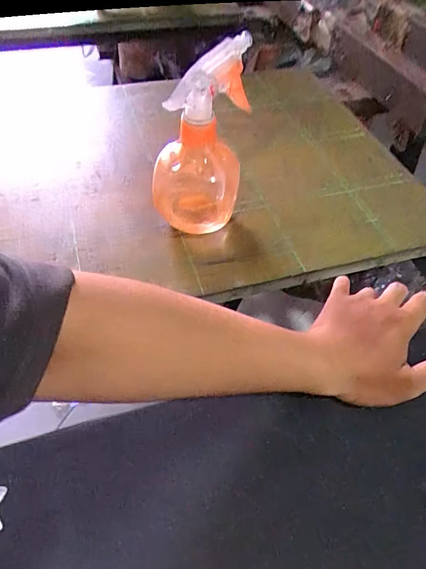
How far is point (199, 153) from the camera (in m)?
0.35
